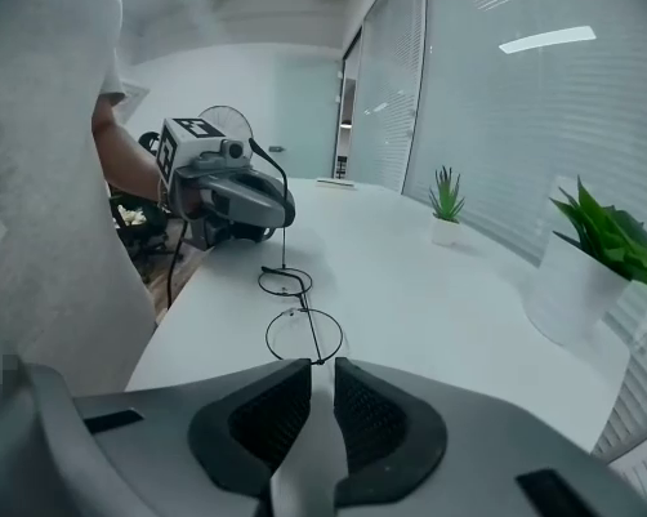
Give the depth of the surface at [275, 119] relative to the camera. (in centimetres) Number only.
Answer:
223.1
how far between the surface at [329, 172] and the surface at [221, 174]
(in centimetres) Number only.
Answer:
270.5
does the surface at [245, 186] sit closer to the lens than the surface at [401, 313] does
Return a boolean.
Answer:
False
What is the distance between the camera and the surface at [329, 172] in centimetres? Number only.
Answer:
264.4
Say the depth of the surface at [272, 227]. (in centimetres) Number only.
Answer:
18.5
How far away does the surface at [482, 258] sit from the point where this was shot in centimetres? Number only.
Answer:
28.9
